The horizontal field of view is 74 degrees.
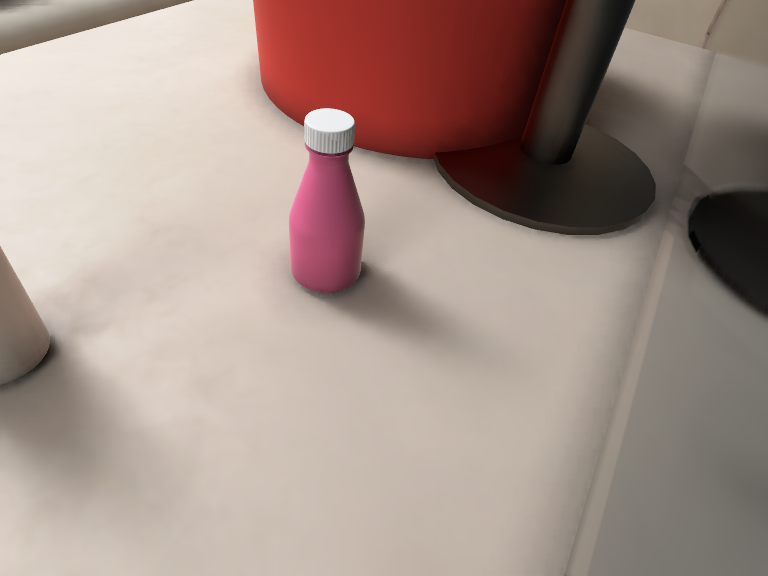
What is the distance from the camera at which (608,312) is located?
1.443 ft

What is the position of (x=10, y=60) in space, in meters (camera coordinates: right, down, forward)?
(-0.484, -0.295, 0.659)

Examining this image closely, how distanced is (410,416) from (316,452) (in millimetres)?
68

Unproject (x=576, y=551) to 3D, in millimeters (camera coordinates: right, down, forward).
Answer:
(108, 147, 284)

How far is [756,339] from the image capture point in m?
0.186

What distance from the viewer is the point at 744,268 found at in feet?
0.773

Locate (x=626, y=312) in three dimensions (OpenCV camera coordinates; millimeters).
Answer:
(211, 21, 442)

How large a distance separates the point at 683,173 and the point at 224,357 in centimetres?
55.7

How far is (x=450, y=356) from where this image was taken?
38.8 cm

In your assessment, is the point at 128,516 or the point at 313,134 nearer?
the point at 128,516

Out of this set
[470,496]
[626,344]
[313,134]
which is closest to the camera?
[470,496]

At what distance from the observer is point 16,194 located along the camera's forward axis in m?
0.471

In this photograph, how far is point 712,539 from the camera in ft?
0.493

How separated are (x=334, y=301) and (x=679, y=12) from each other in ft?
9.745

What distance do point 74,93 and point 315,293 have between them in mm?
443

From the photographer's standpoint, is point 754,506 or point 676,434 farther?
point 676,434

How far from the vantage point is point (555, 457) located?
337mm

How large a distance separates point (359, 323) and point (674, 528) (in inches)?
10.27

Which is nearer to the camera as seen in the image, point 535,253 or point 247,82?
point 535,253

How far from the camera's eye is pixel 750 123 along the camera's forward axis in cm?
37.2

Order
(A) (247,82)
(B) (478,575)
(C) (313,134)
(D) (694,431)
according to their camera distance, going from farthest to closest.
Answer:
(A) (247,82)
(C) (313,134)
(B) (478,575)
(D) (694,431)

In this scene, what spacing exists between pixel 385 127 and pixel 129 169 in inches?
10.65

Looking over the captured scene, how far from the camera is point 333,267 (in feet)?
1.308
